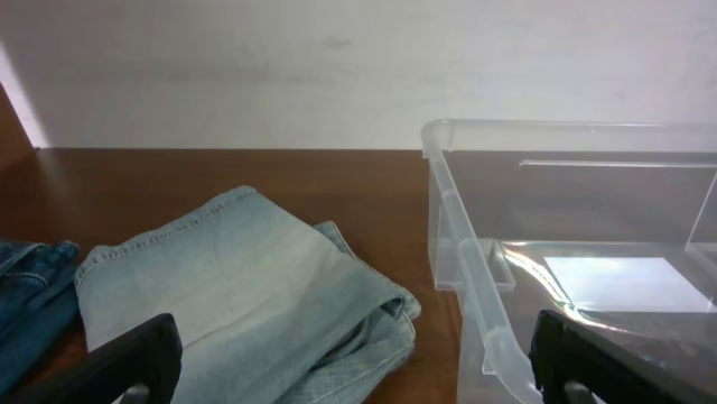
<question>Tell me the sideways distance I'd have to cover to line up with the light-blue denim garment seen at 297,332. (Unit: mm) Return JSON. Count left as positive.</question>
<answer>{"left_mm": 42}</answer>
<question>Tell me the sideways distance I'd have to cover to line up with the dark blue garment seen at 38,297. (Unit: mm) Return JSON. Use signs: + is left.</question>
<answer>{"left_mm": 248}</answer>
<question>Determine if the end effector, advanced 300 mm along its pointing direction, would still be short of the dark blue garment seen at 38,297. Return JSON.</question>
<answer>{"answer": false}</answer>
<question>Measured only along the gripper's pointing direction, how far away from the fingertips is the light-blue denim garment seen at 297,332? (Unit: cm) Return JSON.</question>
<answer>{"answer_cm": 11.2}</answer>
